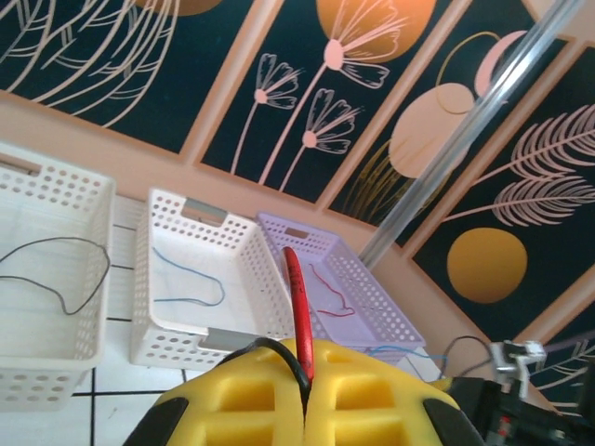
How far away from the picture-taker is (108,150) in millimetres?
626

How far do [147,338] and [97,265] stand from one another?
0.390 feet

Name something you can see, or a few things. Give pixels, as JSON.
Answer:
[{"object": "red strand", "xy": [297, 307]}]

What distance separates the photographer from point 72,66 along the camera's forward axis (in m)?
0.536

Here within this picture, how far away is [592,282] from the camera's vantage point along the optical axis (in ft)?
2.251

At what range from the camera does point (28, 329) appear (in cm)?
37.6

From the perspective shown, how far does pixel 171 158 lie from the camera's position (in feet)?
2.229

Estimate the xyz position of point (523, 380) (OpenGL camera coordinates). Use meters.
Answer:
(0.271, -0.185, -0.432)

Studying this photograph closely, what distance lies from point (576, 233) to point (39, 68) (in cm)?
97.6

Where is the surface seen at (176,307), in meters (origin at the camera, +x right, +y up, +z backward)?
(-0.169, -0.116, -0.517)

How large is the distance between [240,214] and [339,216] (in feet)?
0.900

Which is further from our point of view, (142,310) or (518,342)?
(518,342)

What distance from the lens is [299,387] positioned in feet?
0.225

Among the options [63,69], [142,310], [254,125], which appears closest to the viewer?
[142,310]

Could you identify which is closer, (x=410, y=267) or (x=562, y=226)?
(x=562, y=226)

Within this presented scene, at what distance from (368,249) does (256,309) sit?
0.556 metres

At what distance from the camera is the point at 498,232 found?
83.7 centimetres

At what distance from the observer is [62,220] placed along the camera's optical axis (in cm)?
53.0
